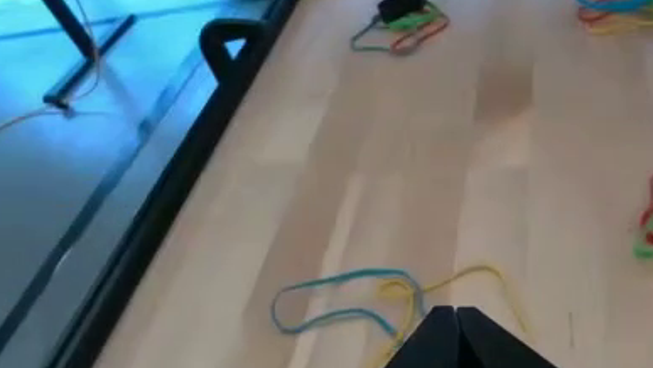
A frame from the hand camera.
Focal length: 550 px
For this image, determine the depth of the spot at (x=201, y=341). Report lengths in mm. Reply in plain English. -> The camera is separated from the spot at (x=201, y=341) by 373 mm.
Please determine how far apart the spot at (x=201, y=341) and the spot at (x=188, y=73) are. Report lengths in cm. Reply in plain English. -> Going straight from the spot at (x=201, y=341) to the spot at (x=188, y=73) covers 267.4 cm.
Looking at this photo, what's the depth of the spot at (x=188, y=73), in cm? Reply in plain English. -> Along the camera's viewing axis, the spot at (x=188, y=73) is 290.1 cm out.
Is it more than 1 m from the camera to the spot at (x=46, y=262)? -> yes
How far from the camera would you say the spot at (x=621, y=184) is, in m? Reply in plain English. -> Looking through the camera, the spot at (x=621, y=184) is about 0.353 m away.
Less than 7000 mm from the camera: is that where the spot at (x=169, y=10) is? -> yes
